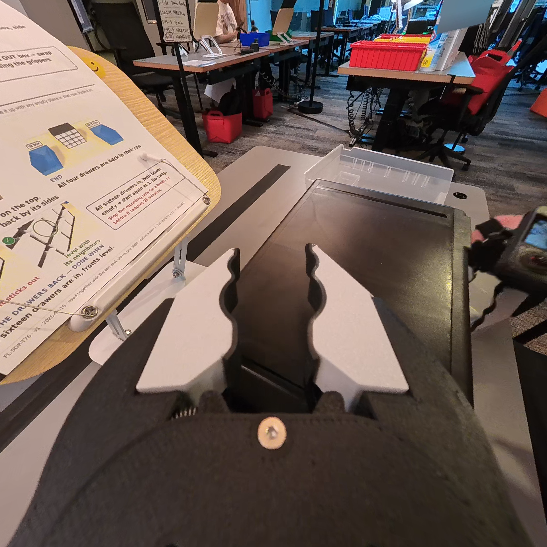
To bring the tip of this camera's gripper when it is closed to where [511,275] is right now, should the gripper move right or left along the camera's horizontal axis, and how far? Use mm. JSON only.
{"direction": "right", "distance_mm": 235}

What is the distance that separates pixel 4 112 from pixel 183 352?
1.021 ft

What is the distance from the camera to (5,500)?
0.249 meters

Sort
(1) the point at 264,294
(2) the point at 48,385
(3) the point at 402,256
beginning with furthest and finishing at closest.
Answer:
(2) the point at 48,385 → (3) the point at 402,256 → (1) the point at 264,294

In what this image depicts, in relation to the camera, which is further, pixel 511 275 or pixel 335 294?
pixel 511 275

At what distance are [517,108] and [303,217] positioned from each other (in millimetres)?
5667

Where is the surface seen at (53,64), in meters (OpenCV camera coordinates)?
(-0.239, -0.227, 0.249)

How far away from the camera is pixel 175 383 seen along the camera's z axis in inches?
2.46

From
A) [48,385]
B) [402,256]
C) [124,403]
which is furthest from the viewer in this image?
[48,385]

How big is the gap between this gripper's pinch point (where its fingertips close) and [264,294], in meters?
0.034

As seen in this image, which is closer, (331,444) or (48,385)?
(331,444)

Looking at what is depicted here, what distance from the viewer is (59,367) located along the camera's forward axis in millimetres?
342

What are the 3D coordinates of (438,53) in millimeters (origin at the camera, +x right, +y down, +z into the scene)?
(923, -1227, 1283)

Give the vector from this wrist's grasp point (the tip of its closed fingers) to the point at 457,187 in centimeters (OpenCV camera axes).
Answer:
(54.3, -23.9, 52.5)

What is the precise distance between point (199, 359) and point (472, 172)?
9.921ft

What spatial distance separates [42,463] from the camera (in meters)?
0.270

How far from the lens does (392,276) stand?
0.176m

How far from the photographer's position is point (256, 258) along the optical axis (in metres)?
0.190

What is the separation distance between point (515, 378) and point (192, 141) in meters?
2.766

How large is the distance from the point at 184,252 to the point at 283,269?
26.1cm

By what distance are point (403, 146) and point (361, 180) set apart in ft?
7.743

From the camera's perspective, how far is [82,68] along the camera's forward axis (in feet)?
0.882

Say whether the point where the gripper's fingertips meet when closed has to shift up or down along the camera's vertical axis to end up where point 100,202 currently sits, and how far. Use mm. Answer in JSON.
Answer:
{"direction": "up", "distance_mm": 59}

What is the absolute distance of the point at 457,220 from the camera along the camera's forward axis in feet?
0.720

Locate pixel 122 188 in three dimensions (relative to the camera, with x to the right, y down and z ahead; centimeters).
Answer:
(-17.3, -9.7, 26.2)

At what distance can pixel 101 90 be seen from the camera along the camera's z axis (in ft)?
0.906

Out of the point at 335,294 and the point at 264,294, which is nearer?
the point at 335,294
